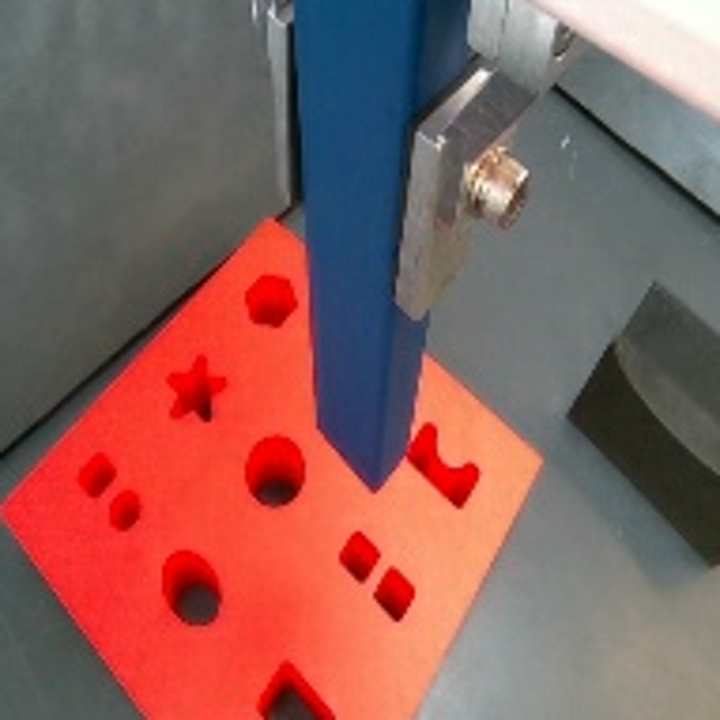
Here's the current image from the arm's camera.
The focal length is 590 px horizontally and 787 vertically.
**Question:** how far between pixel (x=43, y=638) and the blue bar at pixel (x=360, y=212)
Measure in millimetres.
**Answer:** 316

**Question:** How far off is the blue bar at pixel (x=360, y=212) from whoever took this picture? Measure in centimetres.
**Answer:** 13.8

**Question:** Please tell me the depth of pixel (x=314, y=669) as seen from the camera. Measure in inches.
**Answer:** 12.1

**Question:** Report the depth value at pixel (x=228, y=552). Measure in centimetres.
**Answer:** 32.7

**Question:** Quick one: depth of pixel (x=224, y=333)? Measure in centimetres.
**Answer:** 38.4

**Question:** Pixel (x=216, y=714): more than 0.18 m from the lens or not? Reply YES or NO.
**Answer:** YES

